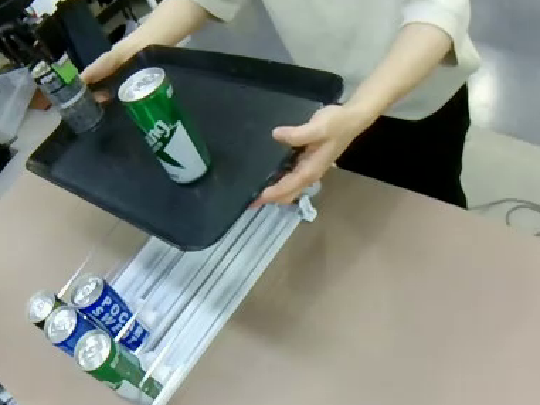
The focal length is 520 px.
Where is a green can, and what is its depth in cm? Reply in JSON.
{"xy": [146, 94], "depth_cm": 50.9}
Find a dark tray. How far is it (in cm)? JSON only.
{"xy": [234, 97], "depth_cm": 66.5}
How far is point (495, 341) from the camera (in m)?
0.575
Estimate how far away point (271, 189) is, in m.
0.566
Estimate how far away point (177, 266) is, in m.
0.778
